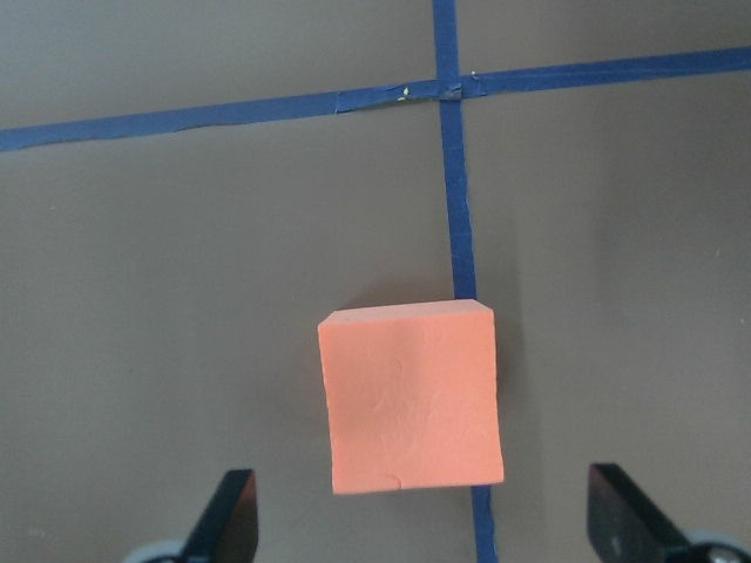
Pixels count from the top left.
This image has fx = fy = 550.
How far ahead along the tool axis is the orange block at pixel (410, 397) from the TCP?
about 26 mm

